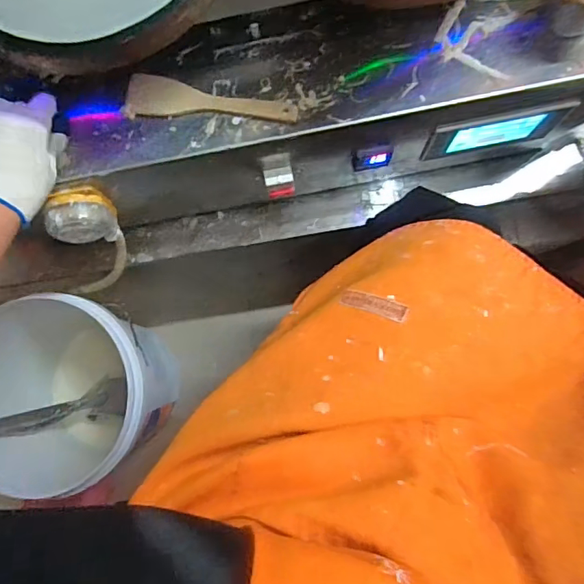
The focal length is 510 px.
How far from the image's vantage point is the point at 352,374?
0.48 m

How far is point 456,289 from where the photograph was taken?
0.52 m

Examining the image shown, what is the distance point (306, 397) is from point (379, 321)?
0.10 meters

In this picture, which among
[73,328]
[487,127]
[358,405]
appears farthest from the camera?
[73,328]

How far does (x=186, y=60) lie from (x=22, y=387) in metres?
0.63

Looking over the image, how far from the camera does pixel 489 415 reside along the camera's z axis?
1.732ft

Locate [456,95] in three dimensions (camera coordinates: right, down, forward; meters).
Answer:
(0.183, -0.221, 0.589)

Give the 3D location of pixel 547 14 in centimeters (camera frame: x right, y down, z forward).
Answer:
(28.6, -31.3, 59.9)

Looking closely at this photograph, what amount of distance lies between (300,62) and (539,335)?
40.8cm

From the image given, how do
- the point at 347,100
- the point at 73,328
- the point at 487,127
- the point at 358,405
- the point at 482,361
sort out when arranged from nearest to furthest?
the point at 358,405 → the point at 482,361 → the point at 347,100 → the point at 487,127 → the point at 73,328

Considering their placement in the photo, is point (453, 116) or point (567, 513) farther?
point (453, 116)

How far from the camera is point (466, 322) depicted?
529 mm

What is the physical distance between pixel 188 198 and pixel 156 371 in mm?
314

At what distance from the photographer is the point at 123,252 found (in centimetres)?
75.4

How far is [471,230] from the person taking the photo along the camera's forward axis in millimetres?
547

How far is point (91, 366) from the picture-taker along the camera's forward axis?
3.453 feet

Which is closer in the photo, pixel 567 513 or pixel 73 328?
pixel 567 513

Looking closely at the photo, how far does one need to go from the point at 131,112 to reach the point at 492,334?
478 millimetres

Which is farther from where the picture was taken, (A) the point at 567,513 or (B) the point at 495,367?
(B) the point at 495,367

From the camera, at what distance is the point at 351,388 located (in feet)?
1.56

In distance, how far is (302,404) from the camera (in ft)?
1.55

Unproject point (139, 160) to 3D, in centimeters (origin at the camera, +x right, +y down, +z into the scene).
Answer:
(-17.9, -15.4, 58.2)

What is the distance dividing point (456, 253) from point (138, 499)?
0.39 metres
